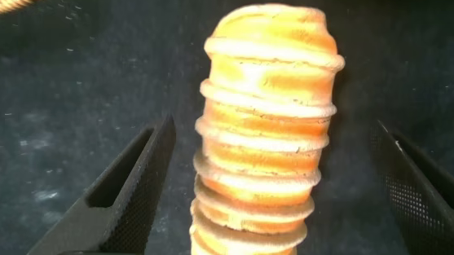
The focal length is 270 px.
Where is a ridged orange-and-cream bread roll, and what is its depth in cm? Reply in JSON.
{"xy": [262, 125], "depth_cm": 10.9}
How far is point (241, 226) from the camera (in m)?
0.12
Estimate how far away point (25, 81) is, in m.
0.15
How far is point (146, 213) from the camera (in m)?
0.10
